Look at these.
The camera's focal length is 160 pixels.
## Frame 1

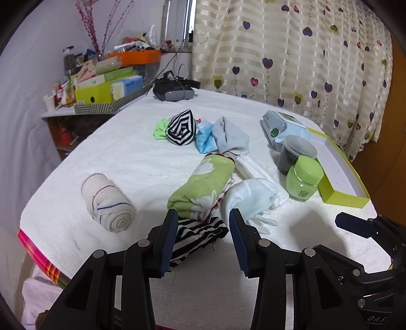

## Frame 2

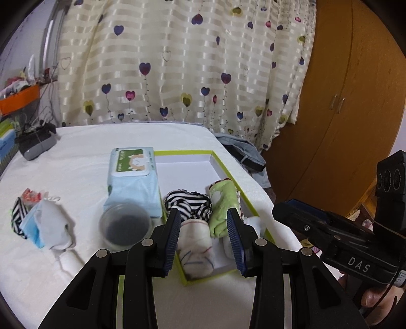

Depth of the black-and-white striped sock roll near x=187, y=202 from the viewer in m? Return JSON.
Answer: {"result_m": 0.24}
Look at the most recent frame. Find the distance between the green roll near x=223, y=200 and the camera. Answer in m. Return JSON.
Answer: {"result_m": 0.24}
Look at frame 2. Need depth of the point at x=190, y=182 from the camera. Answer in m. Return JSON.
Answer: {"result_m": 0.33}
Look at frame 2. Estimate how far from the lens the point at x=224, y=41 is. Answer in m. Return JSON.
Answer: {"result_m": 0.58}
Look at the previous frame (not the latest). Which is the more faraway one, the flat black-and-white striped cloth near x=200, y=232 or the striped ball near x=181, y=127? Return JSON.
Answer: {"result": "striped ball"}
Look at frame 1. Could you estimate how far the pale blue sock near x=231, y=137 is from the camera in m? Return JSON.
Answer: {"result_m": 0.26}
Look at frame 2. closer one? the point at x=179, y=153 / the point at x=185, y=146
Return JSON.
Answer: {"result": "point at x=179, y=153"}
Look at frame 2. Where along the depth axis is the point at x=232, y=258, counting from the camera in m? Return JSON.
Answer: {"result_m": 0.21}
